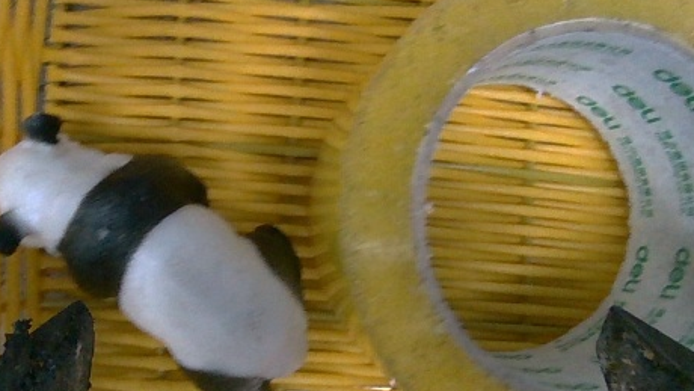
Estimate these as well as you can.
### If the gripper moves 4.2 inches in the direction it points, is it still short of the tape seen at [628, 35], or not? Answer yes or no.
no

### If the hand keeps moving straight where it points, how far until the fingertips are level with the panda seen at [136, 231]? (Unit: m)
0.021

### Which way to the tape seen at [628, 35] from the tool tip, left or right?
right

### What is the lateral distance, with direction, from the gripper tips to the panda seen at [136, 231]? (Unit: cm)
3.9 to the left

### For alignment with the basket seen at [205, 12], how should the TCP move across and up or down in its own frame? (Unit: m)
0.031 to the left and 0.033 up

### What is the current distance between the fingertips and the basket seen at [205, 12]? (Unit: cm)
10.2

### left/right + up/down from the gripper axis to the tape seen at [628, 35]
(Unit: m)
0.062 to the right and 0.037 up

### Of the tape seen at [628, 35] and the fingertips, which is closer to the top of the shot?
the tape seen at [628, 35]

